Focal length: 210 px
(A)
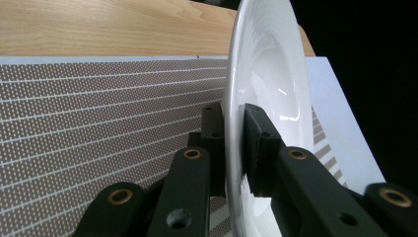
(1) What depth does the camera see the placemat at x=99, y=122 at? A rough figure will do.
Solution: 16 centimetres.
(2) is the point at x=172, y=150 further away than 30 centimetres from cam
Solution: No.
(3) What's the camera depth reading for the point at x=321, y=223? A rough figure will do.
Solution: 5 centimetres.
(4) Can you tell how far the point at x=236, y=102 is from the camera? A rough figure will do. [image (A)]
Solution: 9 centimetres.
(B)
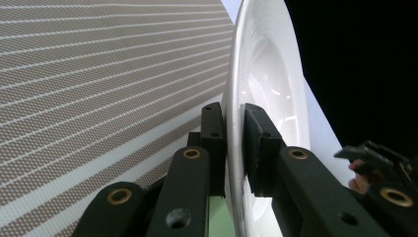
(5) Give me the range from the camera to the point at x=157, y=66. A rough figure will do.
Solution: 25 centimetres.
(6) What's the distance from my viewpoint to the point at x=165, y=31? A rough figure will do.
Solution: 28 centimetres.
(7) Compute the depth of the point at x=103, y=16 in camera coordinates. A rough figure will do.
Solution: 23 centimetres.
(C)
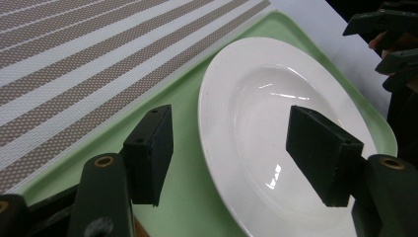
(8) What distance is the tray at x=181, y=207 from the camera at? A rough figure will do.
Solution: 15 centimetres.
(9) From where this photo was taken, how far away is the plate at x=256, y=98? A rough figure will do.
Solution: 22 centimetres.
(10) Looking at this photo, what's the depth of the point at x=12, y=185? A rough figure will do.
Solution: 12 centimetres.
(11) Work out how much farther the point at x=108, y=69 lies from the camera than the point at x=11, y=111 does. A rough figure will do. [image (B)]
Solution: 6 centimetres.
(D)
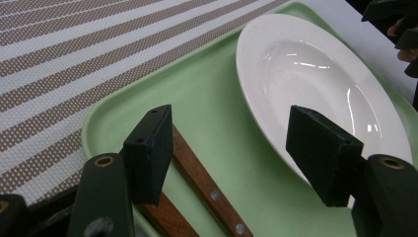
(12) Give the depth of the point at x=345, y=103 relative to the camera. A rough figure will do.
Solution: 25 centimetres.
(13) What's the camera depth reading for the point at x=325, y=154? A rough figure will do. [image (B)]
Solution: 45 centimetres.
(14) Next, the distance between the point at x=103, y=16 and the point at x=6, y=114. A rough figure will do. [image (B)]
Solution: 13 centimetres.
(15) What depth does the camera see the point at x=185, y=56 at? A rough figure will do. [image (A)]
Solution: 24 centimetres.
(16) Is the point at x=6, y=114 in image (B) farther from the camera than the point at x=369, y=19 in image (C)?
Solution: No.
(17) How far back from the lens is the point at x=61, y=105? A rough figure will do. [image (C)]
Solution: 15 centimetres.
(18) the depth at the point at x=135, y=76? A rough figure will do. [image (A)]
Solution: 19 centimetres.
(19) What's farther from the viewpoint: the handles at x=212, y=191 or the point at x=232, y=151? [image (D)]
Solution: The point at x=232, y=151.
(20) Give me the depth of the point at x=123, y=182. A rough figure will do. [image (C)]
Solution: 6 centimetres.
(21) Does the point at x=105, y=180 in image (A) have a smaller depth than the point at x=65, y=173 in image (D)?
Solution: No.
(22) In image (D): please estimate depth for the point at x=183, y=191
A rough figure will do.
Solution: 15 centimetres.
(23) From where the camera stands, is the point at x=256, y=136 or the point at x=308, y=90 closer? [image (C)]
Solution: The point at x=256, y=136.
